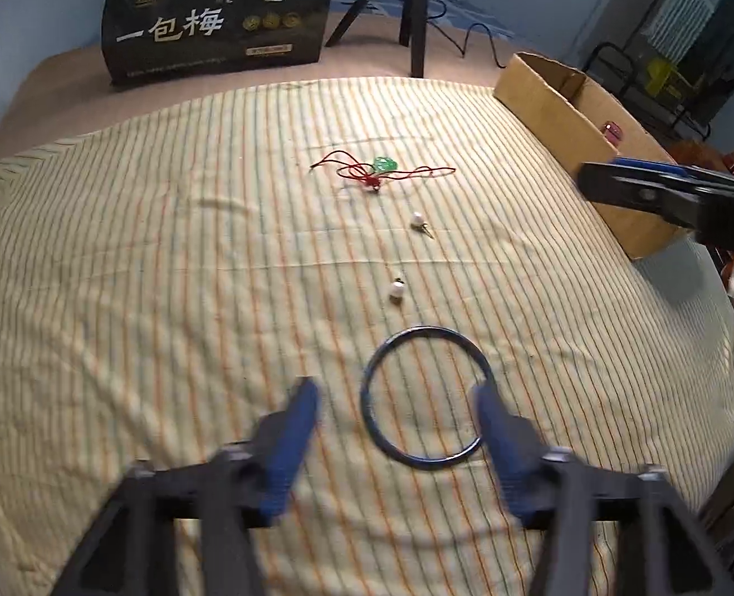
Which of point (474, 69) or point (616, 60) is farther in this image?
point (616, 60)

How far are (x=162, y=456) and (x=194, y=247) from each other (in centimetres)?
11.2

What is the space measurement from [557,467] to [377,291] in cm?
13.4

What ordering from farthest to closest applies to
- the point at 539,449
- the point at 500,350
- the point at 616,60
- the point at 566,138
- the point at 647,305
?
the point at 616,60 → the point at 566,138 → the point at 647,305 → the point at 500,350 → the point at 539,449

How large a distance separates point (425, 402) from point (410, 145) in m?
0.193

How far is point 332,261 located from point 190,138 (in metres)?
0.154

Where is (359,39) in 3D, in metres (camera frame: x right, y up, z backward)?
(-0.018, 0.344, -0.361)

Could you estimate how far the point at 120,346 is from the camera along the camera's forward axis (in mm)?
141

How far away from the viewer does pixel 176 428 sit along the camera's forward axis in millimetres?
132

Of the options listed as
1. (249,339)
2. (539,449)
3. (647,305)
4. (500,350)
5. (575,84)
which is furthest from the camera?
(575,84)

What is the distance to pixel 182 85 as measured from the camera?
25.2 centimetres

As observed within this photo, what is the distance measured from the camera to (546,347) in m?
0.187

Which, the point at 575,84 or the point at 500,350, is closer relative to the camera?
the point at 500,350

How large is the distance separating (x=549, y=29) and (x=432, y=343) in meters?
2.235

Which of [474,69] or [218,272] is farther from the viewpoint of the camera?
[474,69]

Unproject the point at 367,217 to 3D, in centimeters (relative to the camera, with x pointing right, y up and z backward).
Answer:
(0.0, 4.9, -20.6)

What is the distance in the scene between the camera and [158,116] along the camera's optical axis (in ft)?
0.719

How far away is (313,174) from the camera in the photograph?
217 mm

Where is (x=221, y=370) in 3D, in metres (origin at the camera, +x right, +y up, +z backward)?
(-0.069, -0.034, -0.149)

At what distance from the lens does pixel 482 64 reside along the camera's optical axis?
39.4 centimetres

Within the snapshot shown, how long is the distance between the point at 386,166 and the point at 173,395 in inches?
7.76

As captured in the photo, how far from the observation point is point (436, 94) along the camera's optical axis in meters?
0.303

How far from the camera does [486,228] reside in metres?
0.222
